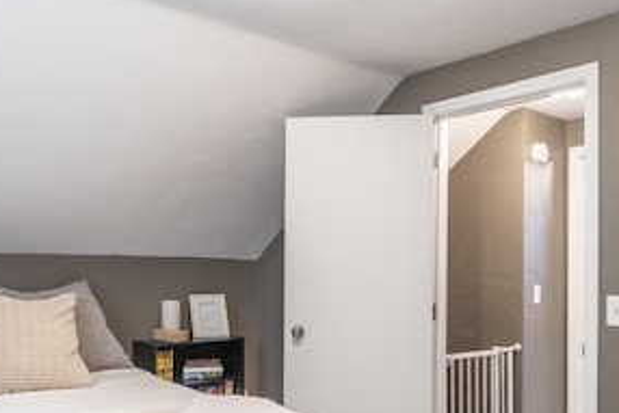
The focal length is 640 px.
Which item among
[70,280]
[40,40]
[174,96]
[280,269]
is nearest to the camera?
[40,40]

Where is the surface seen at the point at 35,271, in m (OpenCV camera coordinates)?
(-1.51, 0.36, 3.41)

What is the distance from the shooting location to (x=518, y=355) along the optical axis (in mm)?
4042

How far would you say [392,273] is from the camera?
3217 mm

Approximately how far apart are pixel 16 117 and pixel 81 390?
121cm

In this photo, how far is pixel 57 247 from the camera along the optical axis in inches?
137

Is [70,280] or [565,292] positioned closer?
[70,280]

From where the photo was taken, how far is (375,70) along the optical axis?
3399mm

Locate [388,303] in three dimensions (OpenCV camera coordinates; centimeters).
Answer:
(39, 50, 320)

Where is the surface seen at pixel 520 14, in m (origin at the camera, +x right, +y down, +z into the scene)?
(0.84, -0.76, 2.68)

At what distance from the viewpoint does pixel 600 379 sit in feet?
8.35

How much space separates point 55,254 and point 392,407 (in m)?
2.03

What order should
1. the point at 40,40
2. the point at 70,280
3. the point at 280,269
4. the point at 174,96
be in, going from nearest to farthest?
the point at 40,40, the point at 174,96, the point at 70,280, the point at 280,269

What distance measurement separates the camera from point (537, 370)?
163 inches

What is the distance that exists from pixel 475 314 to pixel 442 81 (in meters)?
1.55

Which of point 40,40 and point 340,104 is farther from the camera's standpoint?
point 340,104

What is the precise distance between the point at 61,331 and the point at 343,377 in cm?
139

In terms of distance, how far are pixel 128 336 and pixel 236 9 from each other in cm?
206

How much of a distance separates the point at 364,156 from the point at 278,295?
1349 millimetres

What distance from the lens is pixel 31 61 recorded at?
2.56 metres

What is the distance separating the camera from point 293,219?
10.8 ft

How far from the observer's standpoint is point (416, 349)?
318cm

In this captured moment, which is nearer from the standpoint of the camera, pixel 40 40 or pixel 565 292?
pixel 40 40
